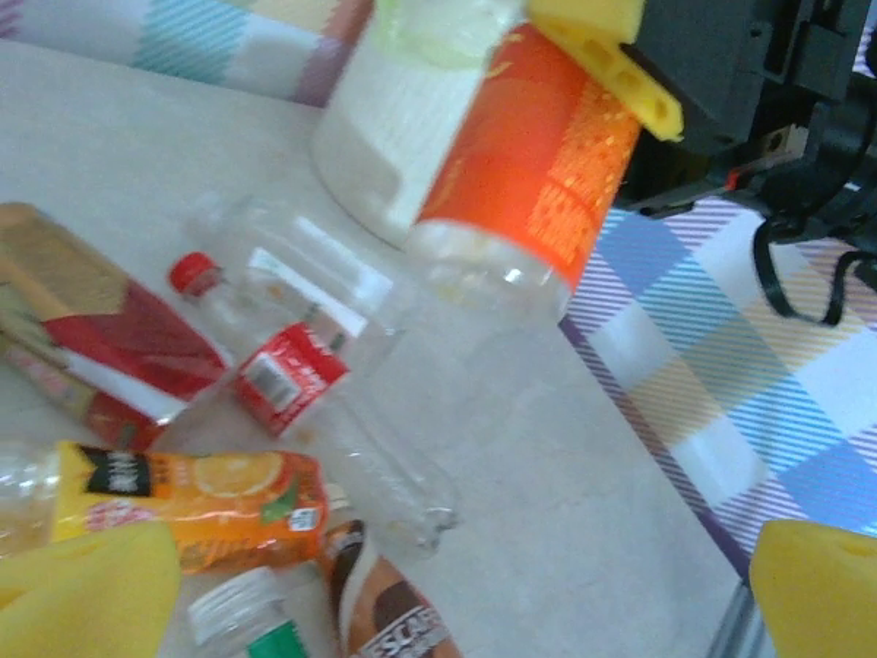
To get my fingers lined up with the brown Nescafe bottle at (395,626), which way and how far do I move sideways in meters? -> 0.033 m to the left
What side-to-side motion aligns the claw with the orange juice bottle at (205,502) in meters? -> 0.117 m to the left
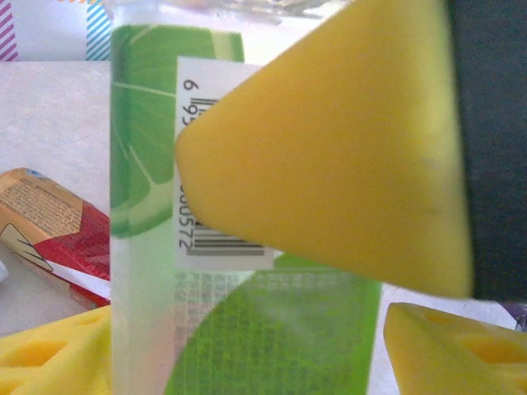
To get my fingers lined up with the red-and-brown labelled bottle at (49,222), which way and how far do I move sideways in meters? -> 0.163 m to the left
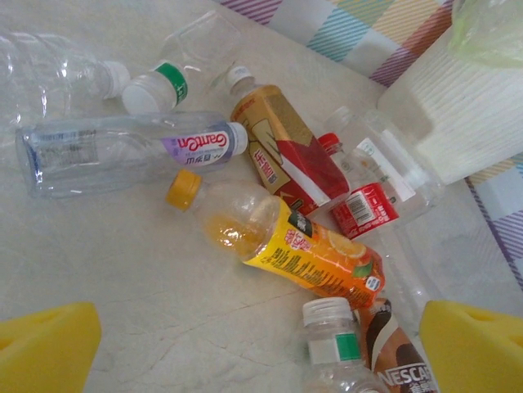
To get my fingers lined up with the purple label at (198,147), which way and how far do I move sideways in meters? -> 0.048 m to the left
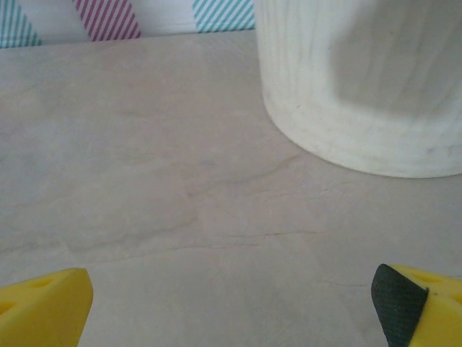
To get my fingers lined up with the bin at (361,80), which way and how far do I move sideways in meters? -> 0.072 m to the right
